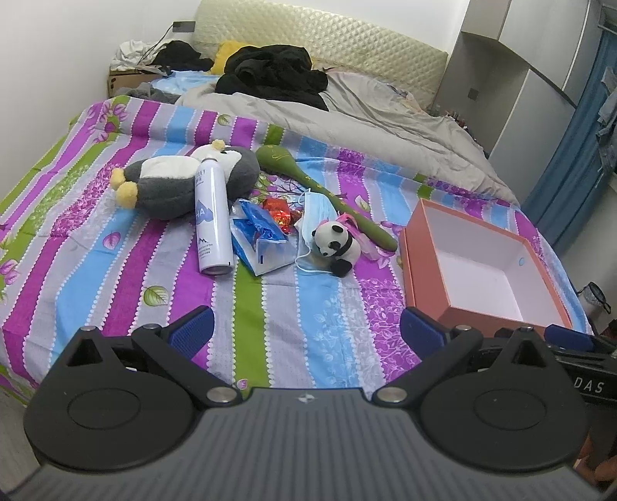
How far away from the viewer does the empty orange box @ (478, 269) sit? (Unit: m) Reply in plain English.

Measured from the camera, the empty orange box @ (478, 269) is 0.636 m away.

Tell me the distance between the green long-handled massager @ (328, 196) and the white spray can @ (211, 215). (Unit: m) Reply in plain English.

Measured in 3D, the distance from the green long-handled massager @ (328, 196) to the white spray can @ (211, 215) is 0.305 m.

Out of the blue packet @ (258, 239) and point (200, 155), which one is the farther away? Reply in plain English.

For the blue packet @ (258, 239) versus point (200, 155), the deeper object is point (200, 155).

distance from camera to the white spray can @ (211, 215)? (Unit: m) Reply in plain English.

The distance from the camera to the white spray can @ (211, 215) is 0.465 m.

Estimate how far from the lens the green long-handled massager @ (328, 196) is. (Unit: m) Reply in plain English.

From the viewpoint of this photo, the green long-handled massager @ (328, 196) is 0.677 m away.

How far off is the blue face mask @ (312, 215) from whoever took this picture? (Unit: m) Reply in plain English.

From the lens, the blue face mask @ (312, 215) is about 0.589 m away.

From the camera's point of view, how much farther is the red wrapper @ (281, 212) than the small panda plush @ (335, 242)? (Unit: m) Reply in plain English.

The range offset of the red wrapper @ (281, 212) beyond the small panda plush @ (335, 242) is 0.088 m.

